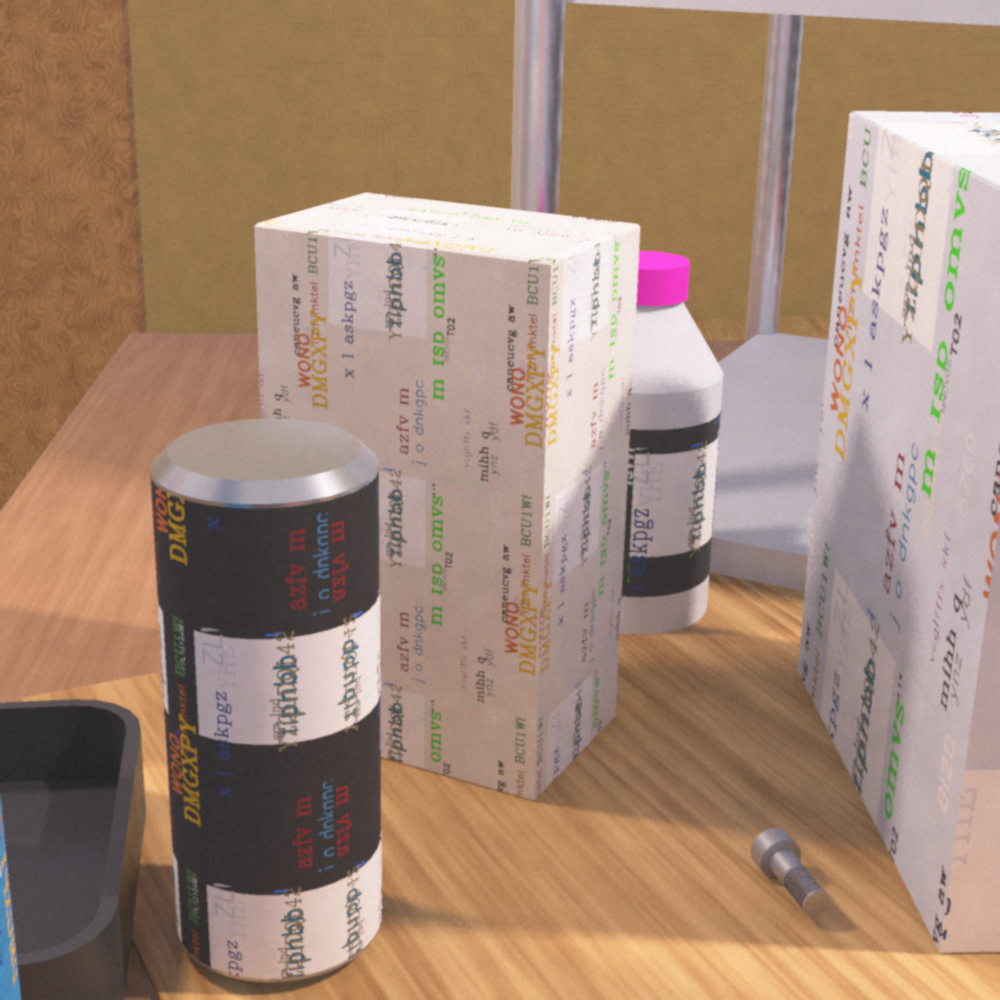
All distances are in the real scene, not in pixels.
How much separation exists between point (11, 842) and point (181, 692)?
0.367 ft

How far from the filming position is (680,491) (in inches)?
23.13

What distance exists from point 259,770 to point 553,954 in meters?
0.097

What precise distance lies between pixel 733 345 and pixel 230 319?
284.4 cm

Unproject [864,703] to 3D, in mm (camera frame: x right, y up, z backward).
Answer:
(110, -61, -493)

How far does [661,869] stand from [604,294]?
0.538 feet

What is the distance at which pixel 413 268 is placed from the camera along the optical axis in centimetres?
45.4

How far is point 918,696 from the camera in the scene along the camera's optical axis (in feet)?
1.449

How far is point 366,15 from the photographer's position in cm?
355.3

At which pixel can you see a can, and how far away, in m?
(271,694), 0.375 m

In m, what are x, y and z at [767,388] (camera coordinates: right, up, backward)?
(0.140, 0.058, -0.852)

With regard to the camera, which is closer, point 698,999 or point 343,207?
point 698,999

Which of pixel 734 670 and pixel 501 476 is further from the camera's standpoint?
pixel 734 670

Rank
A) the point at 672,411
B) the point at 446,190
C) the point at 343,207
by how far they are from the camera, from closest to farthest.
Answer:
the point at 343,207 < the point at 672,411 < the point at 446,190

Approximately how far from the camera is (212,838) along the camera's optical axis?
1.285ft

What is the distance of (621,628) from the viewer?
603 millimetres

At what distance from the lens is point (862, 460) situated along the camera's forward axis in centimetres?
49.5

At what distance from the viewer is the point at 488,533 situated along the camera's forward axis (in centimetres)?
46.9
